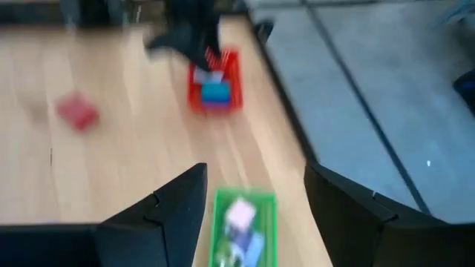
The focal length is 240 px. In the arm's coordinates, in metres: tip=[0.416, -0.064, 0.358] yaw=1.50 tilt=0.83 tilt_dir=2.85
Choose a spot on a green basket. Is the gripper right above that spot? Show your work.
Green basket: pixel (260, 197)
Spot straight below the gripper: (195, 226)
Offset right in the image ≈ 0.108 m
Offset up in the image ≈ 0.049 m
Image right, in the arm's axes = (cos(yaw), sin(yaw)) = (cos(1.50), sin(1.50)) = (0.071, 0.997)
Image up, in the arm's axes = (-sin(yaw), cos(yaw)) = (-0.997, 0.071)
Move = offset right × image right + offset up × image up = 0.108 × (0.071, 0.997) + 0.049 × (-0.997, 0.071) = (-0.041, 0.111) m
Target = tip + move = (0.416, -0.064) + (-0.041, 0.111) = (0.375, 0.047) m
Distance to move = √((-0.041)² + 0.111²) = 0.118 m
Lined up (within 0.02 m)? 0.118 ≥ 0.02, so no
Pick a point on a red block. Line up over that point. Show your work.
Red block: pixel (76, 110)
Spot straight below the gripper: (195, 226)
Offset right in the image ≈ -0.230 m
Offset up in the image ≈ 0.188 m
Image right, in the arm's axes = (cos(yaw), sin(yaw)) = (cos(1.50), sin(1.50)) = (0.071, 0.997)
Image up, in the arm's axes = (-sin(yaw), cos(yaw)) = (-0.997, 0.071)
Move = offset right × image right + offset up × image up = -0.230 × (0.071, 0.997) + 0.188 × (-0.997, 0.071) = (-0.204, -0.216) m
Target = tip + move = (0.416, -0.064) + (-0.204, -0.216) = (0.212, -0.280) m
Distance to move = √((-0.204)² + (-0.216)²) = 0.297 m
Lined up before the move (within 0.02 m)? 0.297 ≥ 0.02, so no
